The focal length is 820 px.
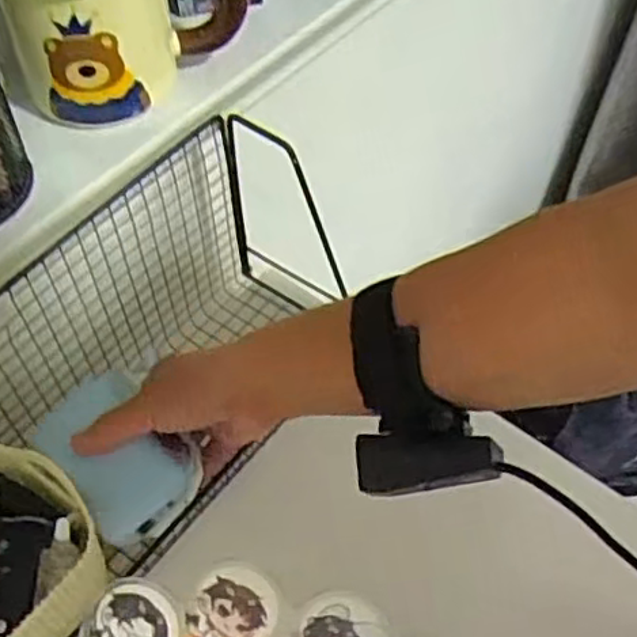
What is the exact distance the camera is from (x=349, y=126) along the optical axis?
780 mm

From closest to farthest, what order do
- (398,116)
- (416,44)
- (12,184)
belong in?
(12,184) < (416,44) < (398,116)

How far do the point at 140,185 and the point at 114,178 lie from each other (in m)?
0.024

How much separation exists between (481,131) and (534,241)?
0.660m

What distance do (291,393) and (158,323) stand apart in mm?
176

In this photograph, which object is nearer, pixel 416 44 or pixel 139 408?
pixel 139 408

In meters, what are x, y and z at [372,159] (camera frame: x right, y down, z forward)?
(0.055, -0.160, 0.867)

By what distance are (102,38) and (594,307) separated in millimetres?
282

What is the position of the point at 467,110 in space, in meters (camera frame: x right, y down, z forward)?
(0.160, -0.220, 0.921)

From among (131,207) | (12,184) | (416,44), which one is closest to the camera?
(12,184)

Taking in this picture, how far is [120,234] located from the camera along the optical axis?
50.2cm

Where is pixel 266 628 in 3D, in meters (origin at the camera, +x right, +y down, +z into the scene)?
(-0.014, 0.086, 0.218)

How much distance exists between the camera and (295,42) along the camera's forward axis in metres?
0.542

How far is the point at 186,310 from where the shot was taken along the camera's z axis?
611 millimetres

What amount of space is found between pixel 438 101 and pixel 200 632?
2.365ft

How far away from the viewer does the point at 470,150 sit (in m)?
1.003

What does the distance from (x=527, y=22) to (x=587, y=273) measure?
2.063ft

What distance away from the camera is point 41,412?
518 millimetres

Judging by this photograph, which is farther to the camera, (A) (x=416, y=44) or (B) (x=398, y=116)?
(B) (x=398, y=116)

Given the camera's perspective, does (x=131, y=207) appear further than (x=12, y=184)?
Yes

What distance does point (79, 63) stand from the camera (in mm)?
448

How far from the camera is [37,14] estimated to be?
1.394 feet

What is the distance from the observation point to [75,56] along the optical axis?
1.460 feet
